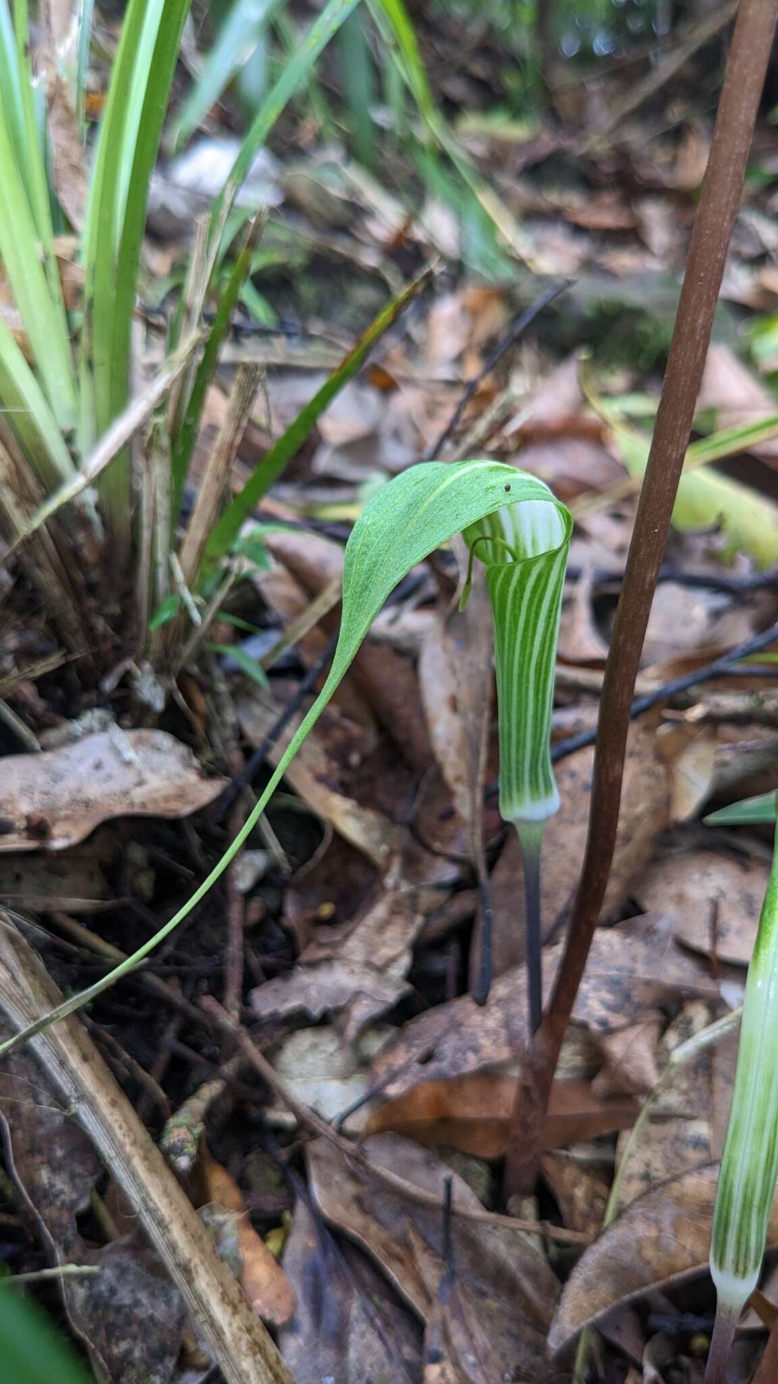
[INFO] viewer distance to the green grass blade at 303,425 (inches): 11.8
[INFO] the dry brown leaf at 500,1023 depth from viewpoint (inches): 11.5
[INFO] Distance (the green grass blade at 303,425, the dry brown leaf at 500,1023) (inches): 6.0
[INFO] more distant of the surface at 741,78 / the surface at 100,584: surface at 100,584
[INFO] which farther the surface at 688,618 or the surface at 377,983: surface at 688,618
